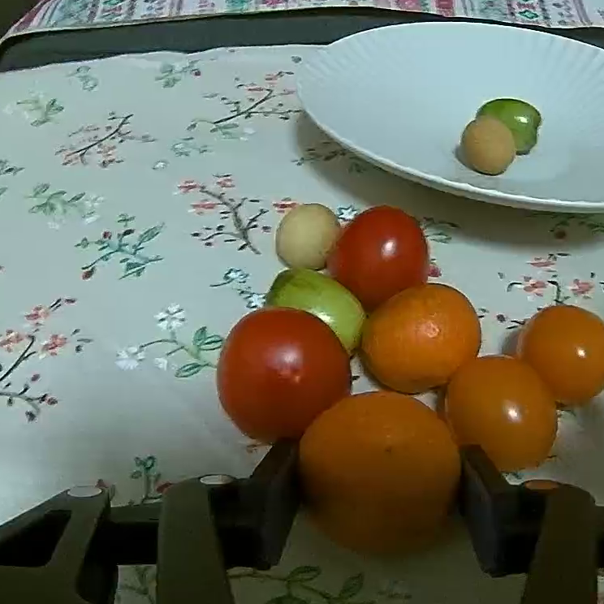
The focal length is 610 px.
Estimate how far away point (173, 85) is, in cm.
33.9
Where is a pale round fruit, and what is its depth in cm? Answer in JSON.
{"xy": [307, 235], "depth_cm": 22.4}
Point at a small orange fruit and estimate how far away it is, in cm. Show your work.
Pixel: (500, 409)
Edge pixels: (453, 376), (553, 444)
Apparent size = √((553 − 453)² + (444 − 376)²) = 121 px
True size ≈ 3.5 cm
Depth = focal length × true size / apparent size = 610 × 3.5 / 121 = 17.6 cm
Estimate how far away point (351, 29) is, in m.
0.39
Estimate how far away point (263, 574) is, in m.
0.15
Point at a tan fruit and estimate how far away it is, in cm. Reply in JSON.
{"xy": [487, 147], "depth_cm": 27.3}
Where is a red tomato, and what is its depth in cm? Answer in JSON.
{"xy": [284, 372], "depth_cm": 15.6}
